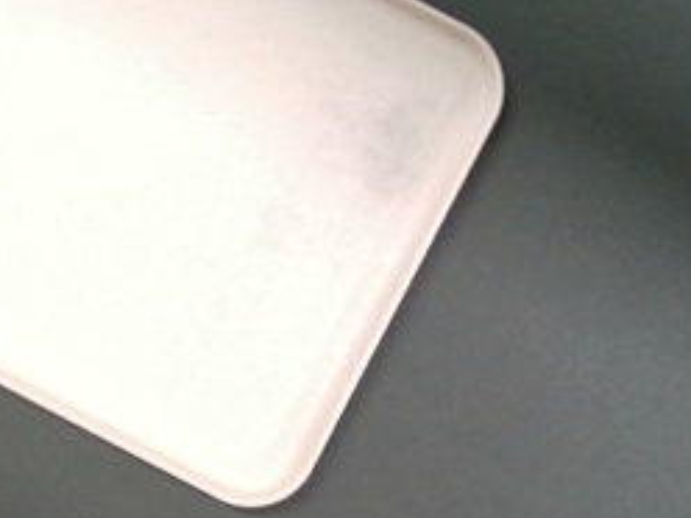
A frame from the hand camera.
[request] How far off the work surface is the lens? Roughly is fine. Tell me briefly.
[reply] It's 22 inches up.
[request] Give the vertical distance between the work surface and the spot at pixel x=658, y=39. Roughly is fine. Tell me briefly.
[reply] It's 0 inches up.
